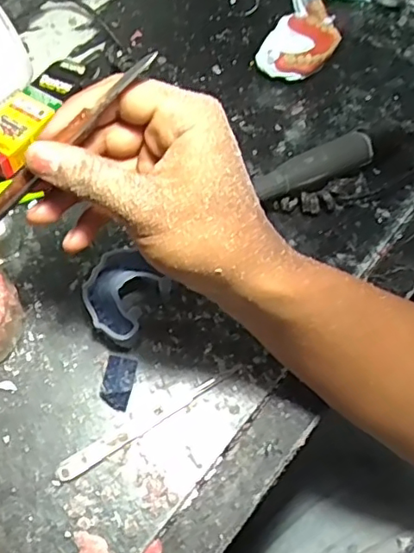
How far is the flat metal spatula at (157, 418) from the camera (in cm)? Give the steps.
Endpoints: (55, 479), (236, 366)
True size: about 14.1 cm
Apparent size = sqrt((236 - 55)^2 + (479 - 366)^2) = 213 px
Focal length: about 570 px
Distance from the camera = focal length * true size / apparent size = 570 * 14.1 / 213 = 37.7 cm
